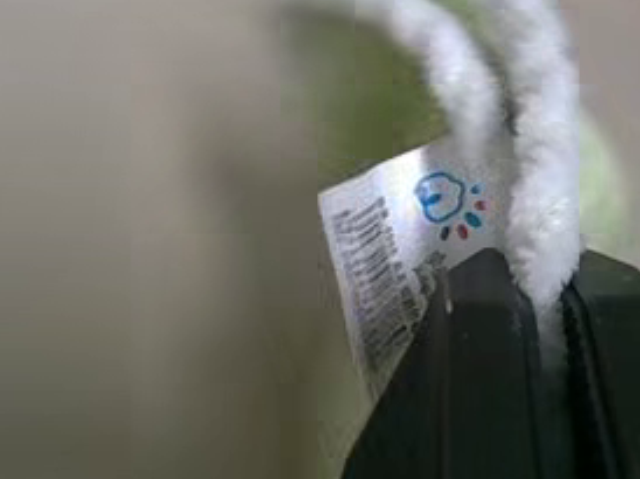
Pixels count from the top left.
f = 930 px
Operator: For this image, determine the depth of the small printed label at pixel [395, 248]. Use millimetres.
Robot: 105mm.
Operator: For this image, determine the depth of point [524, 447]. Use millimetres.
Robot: 64mm.
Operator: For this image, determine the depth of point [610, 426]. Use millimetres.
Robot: 65mm.
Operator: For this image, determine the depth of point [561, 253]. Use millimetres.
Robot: 80mm.
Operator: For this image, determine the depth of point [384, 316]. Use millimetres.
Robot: 106mm.
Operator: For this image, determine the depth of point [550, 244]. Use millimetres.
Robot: 81mm.
